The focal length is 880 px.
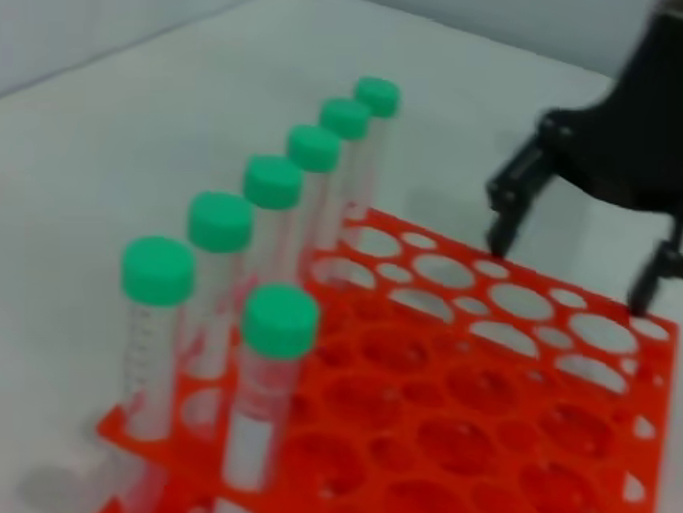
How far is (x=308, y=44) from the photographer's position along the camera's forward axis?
770 mm

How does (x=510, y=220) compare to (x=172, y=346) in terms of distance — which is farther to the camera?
(x=510, y=220)

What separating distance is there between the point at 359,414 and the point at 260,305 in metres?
0.10

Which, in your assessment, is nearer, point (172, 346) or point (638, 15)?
point (172, 346)

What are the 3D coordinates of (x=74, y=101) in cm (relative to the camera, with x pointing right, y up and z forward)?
(-17.5, 10.2, 57.9)

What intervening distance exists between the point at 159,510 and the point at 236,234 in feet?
0.34

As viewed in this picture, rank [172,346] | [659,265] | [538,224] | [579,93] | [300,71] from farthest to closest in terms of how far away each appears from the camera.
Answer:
[579,93], [300,71], [538,224], [659,265], [172,346]

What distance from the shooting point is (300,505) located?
266mm

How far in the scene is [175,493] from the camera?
30.4 cm

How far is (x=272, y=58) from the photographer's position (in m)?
0.72

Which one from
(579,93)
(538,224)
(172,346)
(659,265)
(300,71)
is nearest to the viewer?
(172,346)

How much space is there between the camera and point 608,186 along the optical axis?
0.43 m

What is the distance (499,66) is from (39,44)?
1.407 feet

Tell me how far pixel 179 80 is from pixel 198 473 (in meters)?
0.43

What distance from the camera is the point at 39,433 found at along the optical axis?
1.098 ft

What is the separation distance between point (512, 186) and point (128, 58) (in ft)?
1.14

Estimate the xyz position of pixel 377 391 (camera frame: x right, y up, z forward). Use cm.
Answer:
(1.3, -4.9, 32.1)

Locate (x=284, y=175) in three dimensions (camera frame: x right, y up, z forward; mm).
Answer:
(-20, 28, 304)

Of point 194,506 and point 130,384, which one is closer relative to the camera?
point 130,384

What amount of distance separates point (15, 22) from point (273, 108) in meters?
0.18

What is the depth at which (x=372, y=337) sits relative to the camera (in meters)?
0.35

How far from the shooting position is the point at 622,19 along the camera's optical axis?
0.85 meters

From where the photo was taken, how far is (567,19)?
870 millimetres
